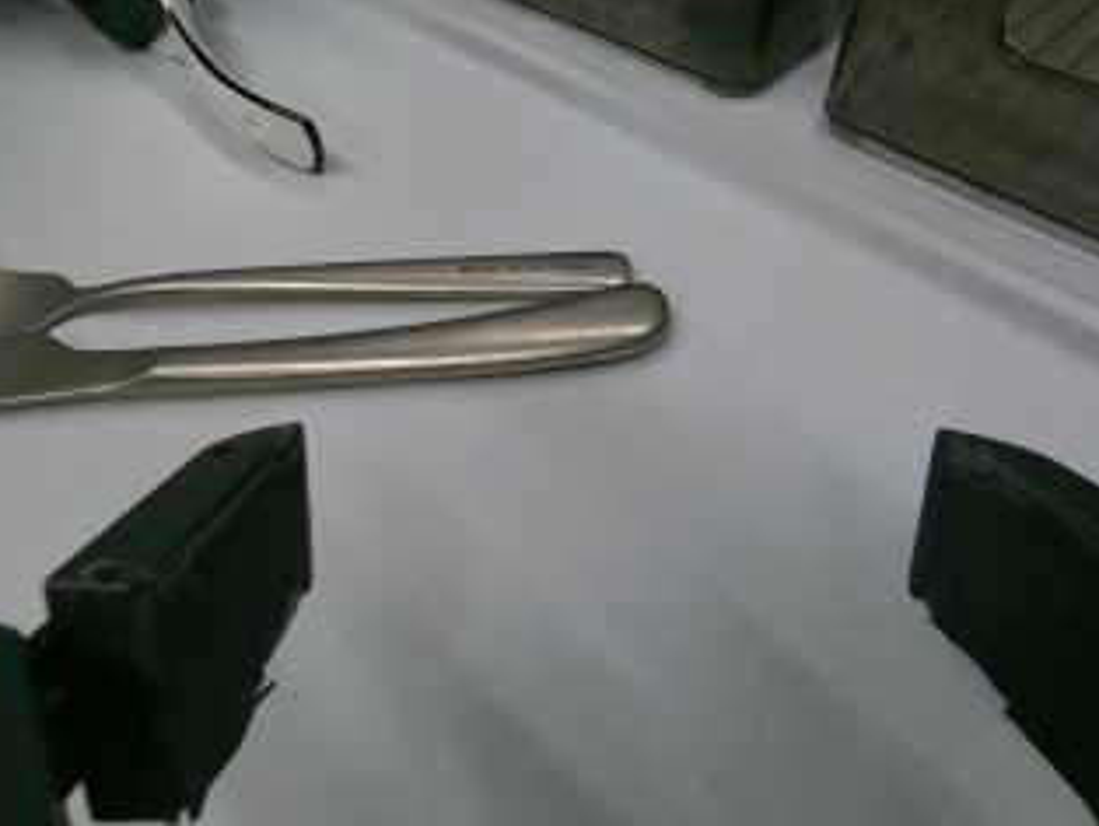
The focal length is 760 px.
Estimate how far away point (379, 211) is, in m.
0.191
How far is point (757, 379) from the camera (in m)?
0.151
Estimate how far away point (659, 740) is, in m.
0.111
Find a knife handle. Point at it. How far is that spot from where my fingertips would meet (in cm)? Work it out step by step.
Where the fingertips would meet: at (595, 450), depth ≈ 11.2 cm
Knife handle: at (603, 327), depth ≈ 15.6 cm
Forward = object depth − fingertip depth = 15.6 − 11.2 = 4.4 cm
Right of the fingertips ≈ 0.5 cm
Down from the fingertips ≈ -2.3 cm
Straight-line distance = √(forward² + right² + down²) = √(4.4² + 0.5² + (-2.3)²) = 5.0 cm
